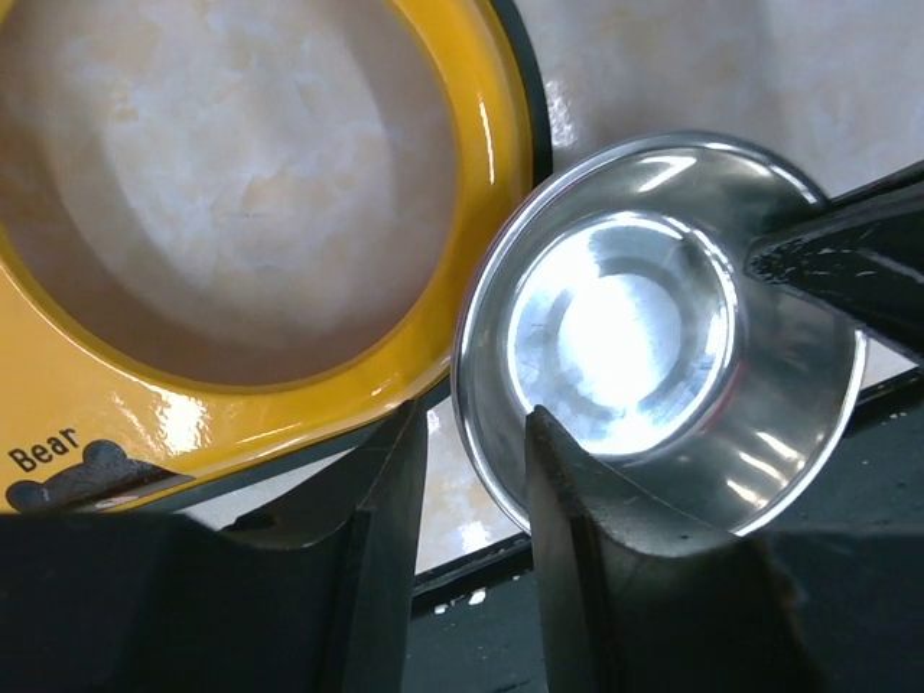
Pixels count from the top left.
(1) Would a gripper nudging the round stainless-steel bowl at (617, 316) straight to the image's closest side edge push it right or left?
Solution: right
(2) After the wrist spins the camera 360 degrees about its viewing axis, where does the round stainless-steel bowl at (617, 316) appear, right or left?
Solution: right
